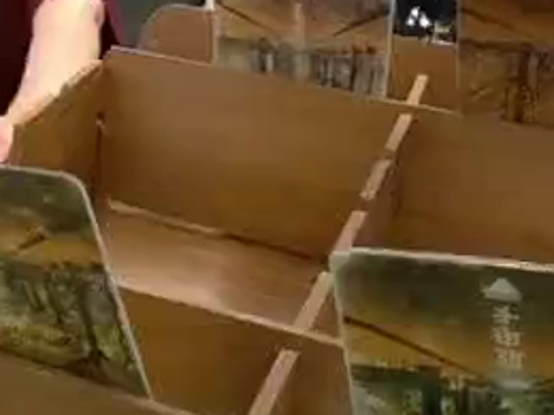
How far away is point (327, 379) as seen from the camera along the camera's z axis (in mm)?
174

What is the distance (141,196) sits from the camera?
0.913ft

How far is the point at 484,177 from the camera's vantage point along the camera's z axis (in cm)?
24.4

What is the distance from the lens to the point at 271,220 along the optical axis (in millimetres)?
267

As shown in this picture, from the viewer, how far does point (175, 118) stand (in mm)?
269

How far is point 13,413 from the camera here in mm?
169

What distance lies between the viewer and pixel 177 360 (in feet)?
0.597
